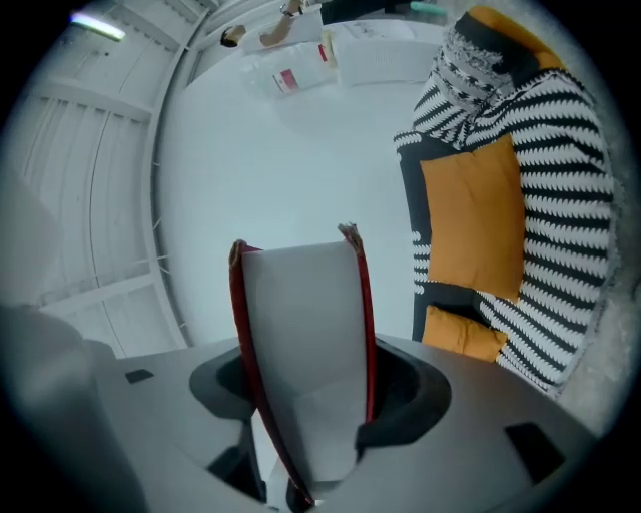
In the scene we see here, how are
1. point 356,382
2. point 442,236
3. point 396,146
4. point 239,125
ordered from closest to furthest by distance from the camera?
point 356,382
point 442,236
point 396,146
point 239,125

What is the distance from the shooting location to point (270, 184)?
2.596 ft

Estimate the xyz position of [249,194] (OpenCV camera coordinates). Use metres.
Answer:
(-0.423, -0.380, 0.828)

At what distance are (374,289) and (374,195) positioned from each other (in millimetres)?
481

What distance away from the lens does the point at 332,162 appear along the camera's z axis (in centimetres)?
70.6

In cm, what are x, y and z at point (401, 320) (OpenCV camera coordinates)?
(46.2, 35.6, 76.6)

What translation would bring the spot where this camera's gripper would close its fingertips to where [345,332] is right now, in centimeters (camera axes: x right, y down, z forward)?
(2.0, -1.4, -3.2)

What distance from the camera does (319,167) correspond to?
72.3 centimetres

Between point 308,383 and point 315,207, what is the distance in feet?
2.525

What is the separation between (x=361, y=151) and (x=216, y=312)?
1.492 metres

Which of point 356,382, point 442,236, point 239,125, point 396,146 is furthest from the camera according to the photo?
point 239,125

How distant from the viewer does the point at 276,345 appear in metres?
0.073

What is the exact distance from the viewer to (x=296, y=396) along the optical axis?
72mm

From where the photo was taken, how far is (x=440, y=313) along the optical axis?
55.8 centimetres

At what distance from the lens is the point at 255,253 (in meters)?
0.078

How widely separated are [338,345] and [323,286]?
0.109 ft

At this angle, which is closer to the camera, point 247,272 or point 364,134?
point 247,272

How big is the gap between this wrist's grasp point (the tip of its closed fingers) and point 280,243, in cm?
77.6

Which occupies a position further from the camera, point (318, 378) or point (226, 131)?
point (226, 131)

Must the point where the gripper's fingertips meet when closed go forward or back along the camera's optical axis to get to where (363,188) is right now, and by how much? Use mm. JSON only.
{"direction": "forward", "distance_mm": 593}

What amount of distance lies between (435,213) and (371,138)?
0.500m

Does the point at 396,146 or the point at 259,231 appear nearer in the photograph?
the point at 396,146

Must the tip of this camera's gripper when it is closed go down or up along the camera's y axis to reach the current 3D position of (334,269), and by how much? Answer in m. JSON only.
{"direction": "up", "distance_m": 0.047}

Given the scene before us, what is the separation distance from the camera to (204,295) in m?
1.055

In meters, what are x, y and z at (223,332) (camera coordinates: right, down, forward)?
(-0.816, 0.634, 1.083)

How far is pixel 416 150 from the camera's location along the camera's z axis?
0.537m

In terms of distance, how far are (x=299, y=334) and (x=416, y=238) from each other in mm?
754
